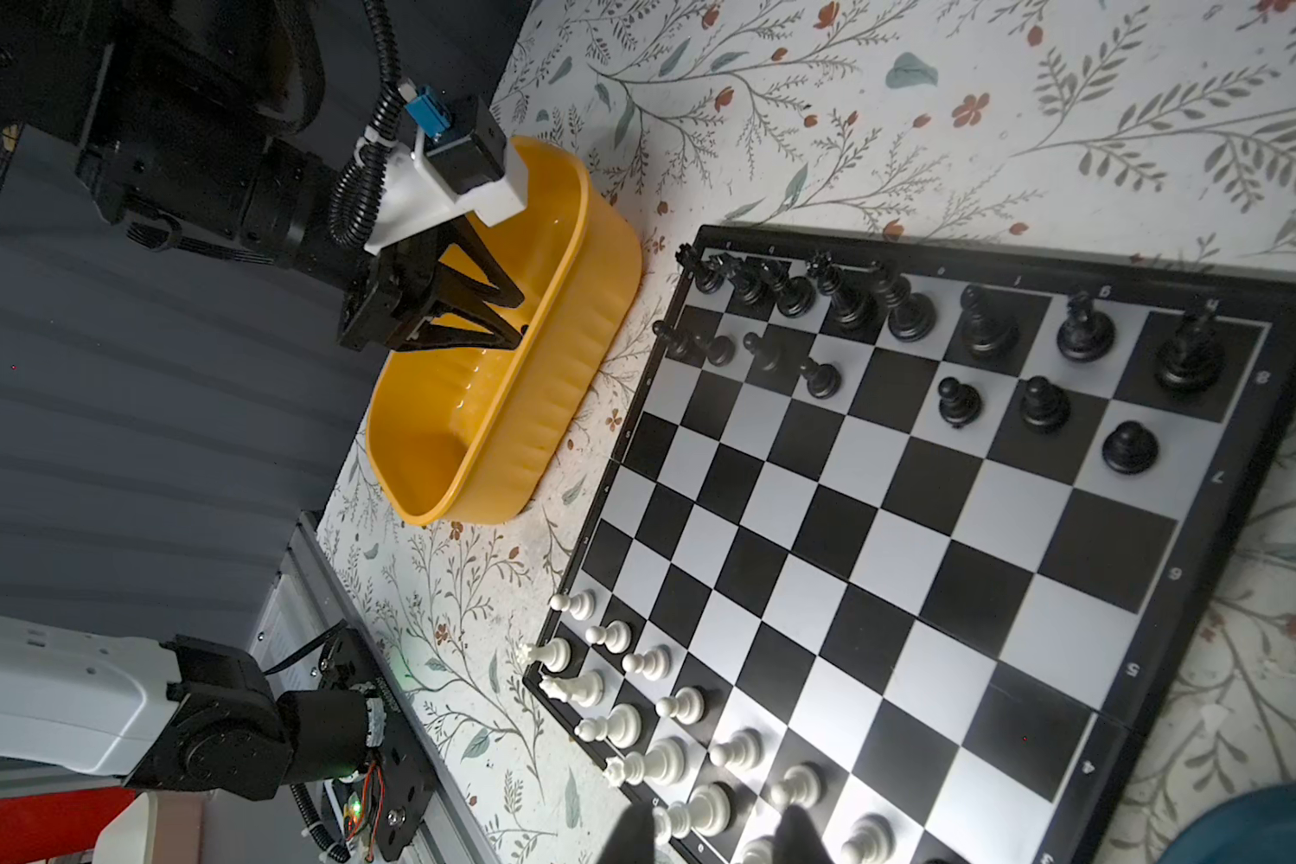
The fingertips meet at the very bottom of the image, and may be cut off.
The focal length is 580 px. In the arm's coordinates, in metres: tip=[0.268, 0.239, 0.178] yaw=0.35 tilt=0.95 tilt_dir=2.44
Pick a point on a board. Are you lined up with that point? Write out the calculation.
Board: pixel (920, 596)
Spot straight below the gripper: (946, 762)
Gap right in the image ~ -0.002 m
Gap up in the image ~ 0.057 m
Image right, in the arm's axes = (cos(yaw), sin(yaw)) = (cos(0.35), sin(0.35)) = (0.939, 0.343)
Image up, in the arm's axes = (-sin(yaw), cos(yaw)) = (-0.343, 0.939)
Move = gap right * image right + gap up * image up = -0.002 * (0.939, 0.343) + 0.057 * (-0.343, 0.939) = (-0.021, 0.053) m
Target = tip + move = (0.268, 0.239) + (-0.021, 0.053) = (0.247, 0.292) m
Length of the move = sqrt((-0.021)**2 + 0.053**2) = 0.057 m
Lined up (within 0.02 m)? 0.057 >= 0.02, so no
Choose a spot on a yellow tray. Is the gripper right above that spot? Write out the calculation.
Yellow tray: pixel (488, 423)
Spot straight below the gripper: (946, 762)
Gap right in the image ~ -0.231 m
Gap up in the image ~ 0.172 m
Image right, in the arm's axes = (cos(yaw), sin(yaw)) = (cos(0.35), sin(0.35)) = (0.939, 0.343)
Image up, in the arm's axes = (-sin(yaw), cos(yaw)) = (-0.343, 0.939)
Move = gap right * image right + gap up * image up = -0.231 * (0.939, 0.343) + 0.172 * (-0.343, 0.939) = (-0.276, 0.082) m
Target = tip + move = (0.268, 0.239) + (-0.276, 0.082) = (-0.008, 0.321) m
Length of the move = sqrt((-0.276)**2 + 0.082**2) = 0.288 m
Lined up (within 0.02 m)? 0.288 >= 0.02, so no
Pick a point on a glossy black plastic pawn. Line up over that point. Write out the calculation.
Glossy black plastic pawn: pixel (960, 398)
Spot straight below the gripper: (946, 762)
Gap right in the image ~ 0.025 m
Gap up in the image ~ 0.124 m
Image right, in the arm's axes = (cos(yaw), sin(yaw)) = (cos(0.35), sin(0.35)) = (0.939, 0.343)
Image up, in the arm's axes = (-sin(yaw), cos(yaw)) = (-0.343, 0.939)
Move = gap right * image right + gap up * image up = 0.025 * (0.939, 0.343) + 0.124 * (-0.343, 0.939) = (-0.019, 0.125) m
Target = tip + move = (0.268, 0.239) + (-0.019, 0.125) = (0.249, 0.364) m
Length of the move = sqrt((-0.019)**2 + 0.125**2) = 0.126 m
Already lined up (within 0.02 m)? 0.126 >= 0.02, so no
